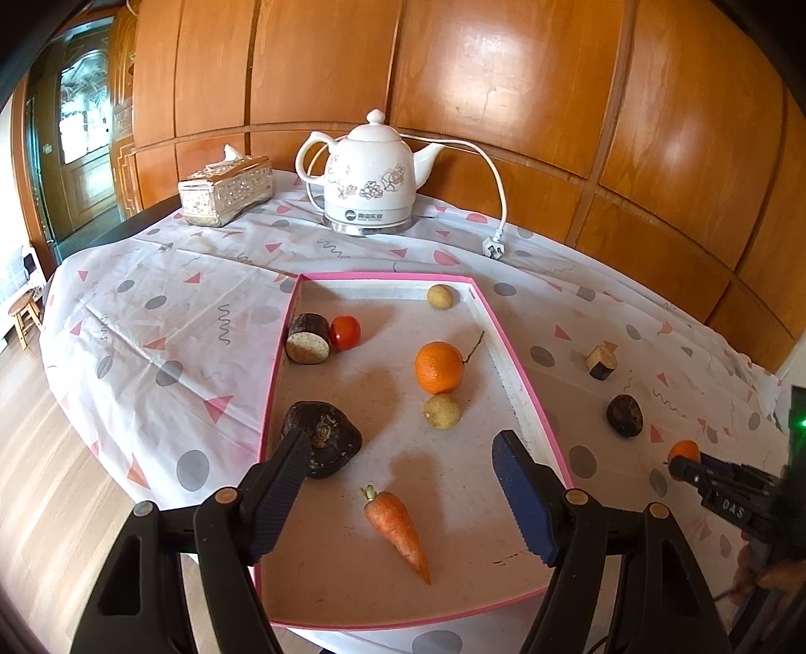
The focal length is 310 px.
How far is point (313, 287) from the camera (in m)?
0.303
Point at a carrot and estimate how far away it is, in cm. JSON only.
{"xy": [398, 528], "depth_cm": 14.7}
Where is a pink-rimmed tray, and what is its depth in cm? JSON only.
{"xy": [274, 383], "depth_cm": 19.9}
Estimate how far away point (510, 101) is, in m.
0.360
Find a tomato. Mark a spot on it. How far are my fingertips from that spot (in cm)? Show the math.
Where the fingertips would meet: at (399, 430), depth ≈ 13.1 cm
Tomato: at (345, 332), depth ≈ 24.8 cm
Ahead = object depth − fingertip depth = 24.8 − 13.1 = 11.7 cm
Right of the fingertips ≈ -4.4 cm
Down from the fingertips ≈ -4.9 cm
Distance = √(ahead² + right² + down²) = √(11.7² + (-4.4)² + (-4.9)²) = 13.4 cm
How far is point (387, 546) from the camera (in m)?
0.153
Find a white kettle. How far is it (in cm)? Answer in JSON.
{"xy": [371, 176], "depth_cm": 38.3}
